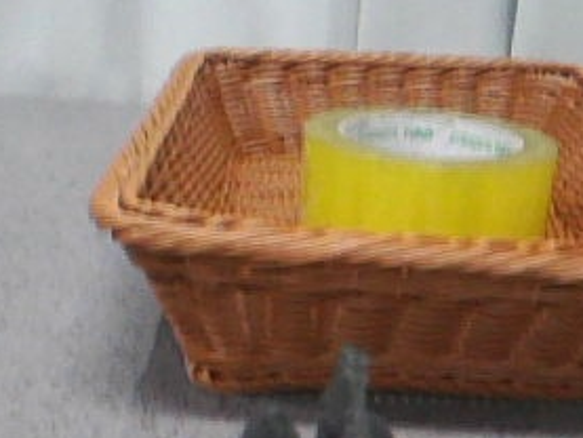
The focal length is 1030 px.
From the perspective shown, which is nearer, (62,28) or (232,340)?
(232,340)

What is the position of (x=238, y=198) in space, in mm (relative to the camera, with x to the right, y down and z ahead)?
(-27, -10, 541)

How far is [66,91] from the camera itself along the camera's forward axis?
31.00 inches

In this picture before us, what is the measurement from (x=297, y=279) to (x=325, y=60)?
323 millimetres

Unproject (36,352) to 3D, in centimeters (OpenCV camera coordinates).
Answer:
(-9.3, 4.9, 37.9)

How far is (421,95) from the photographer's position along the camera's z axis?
0.617 m

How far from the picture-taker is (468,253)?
0.304m

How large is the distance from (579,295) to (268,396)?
0.362 ft

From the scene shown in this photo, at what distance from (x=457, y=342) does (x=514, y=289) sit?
3.2cm

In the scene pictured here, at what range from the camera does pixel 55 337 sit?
1.284 feet

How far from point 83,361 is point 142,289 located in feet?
0.232

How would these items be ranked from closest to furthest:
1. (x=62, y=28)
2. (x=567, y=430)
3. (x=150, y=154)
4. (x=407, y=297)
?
(x=407, y=297) → (x=567, y=430) → (x=150, y=154) → (x=62, y=28)

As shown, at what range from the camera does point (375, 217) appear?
413 mm

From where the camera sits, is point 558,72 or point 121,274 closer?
point 121,274

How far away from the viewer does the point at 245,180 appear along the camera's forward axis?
57.4 centimetres

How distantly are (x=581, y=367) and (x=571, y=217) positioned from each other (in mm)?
185

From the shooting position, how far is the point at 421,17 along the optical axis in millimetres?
767

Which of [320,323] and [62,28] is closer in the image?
[320,323]

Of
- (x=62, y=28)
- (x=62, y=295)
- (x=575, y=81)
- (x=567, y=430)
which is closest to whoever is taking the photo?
(x=567, y=430)

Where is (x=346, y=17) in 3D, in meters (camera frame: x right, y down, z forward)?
(0.041, -0.148, 0.766)

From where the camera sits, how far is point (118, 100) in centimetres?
79.1

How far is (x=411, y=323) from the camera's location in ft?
1.066

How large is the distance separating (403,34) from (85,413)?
1.643 feet
